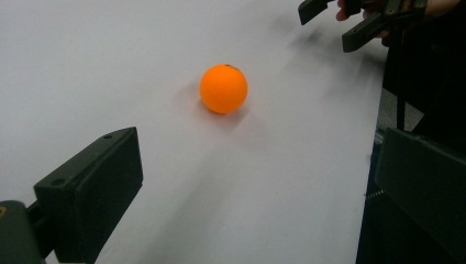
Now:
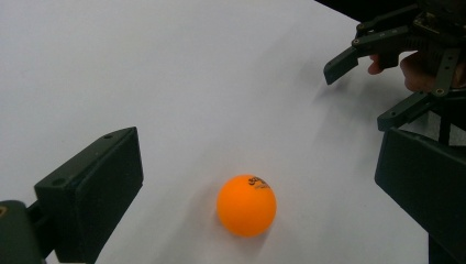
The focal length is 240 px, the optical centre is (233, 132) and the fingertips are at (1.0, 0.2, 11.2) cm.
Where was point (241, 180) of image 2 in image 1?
[219, 64]
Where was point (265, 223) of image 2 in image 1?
[239, 100]
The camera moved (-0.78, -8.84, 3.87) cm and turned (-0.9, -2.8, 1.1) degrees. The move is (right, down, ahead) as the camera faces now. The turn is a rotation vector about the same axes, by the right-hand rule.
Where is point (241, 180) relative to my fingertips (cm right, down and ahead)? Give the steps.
Match in image 1: (219, 64)
Lens distortion: small
With the camera's turn undone = (219, 64) rotated by (0.9, 2.8, -1.1) degrees = (229, 60)
Disparity in y = 60 − 180 = -120 px
Pixels from centre = 60 − 132 = -72 px
Depth = (focal length × move down − pixels from centre × move ahead) ÷ disparity = (240 × (-8.84) − (-72) × 3.87) ÷ (-120) = (-2121.6 − (-278.64)) ÷ (-120) = -1842.96 ÷ (-120) = 15.4 cm
Right of the camera = (x − centre x) × depth ÷ focal length = (241 − 233) × 15.4 ÷ 240 = 0.5 cm
Down from the camera = (y − centre y) × depth ÷ focal length = (180 − 132) × 15.4 ÷ 240 = 3.1 cm
From the fingertips = (right, down, depth) − fingertips = (0.5, 3.1, 15.4) − (1.0, 0.2, 11.2) = (-0.5, 2.9, 4.2) cm
If I closed now, would that point be between the fingertips? no
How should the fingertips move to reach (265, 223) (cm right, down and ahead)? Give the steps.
Match in image 1: (239, 100)
Lens distortion: small
With the camera's turn undone = (239, 100) rotated by (0.9, 2.8, -1.1) degrees = (250, 96)
Disparity in y = 96 − 223 = -127 px
Pixels from centre = 96 − 132 = -36 px
Depth = (focal length × move down − pixels from centre × move ahead) ÷ disparity = (240 × (-8.84) − (-36) × 3.87) ÷ (-127) = (-2121.6 − (-139.32)) ÷ (-127) = -1982.28 ÷ (-127) = 15.6 cm
Right of the camera = (x − centre x) × depth ÷ focal length = (265 − 233) × 15.6 ÷ 240 = 2.1 cm
Down from the camera = (y − centre y) × depth ÷ focal length = (223 − 132) × 15.6 ÷ 240 = 5.9 cm
From the fingertips = (right, down, depth) − fingertips = (2.1, 5.9, 15.6) − (1.0, 0.2, 11.2) = (1.1, 5.7, 4.4) cm
If I closed now, would that point be between the fingertips? no
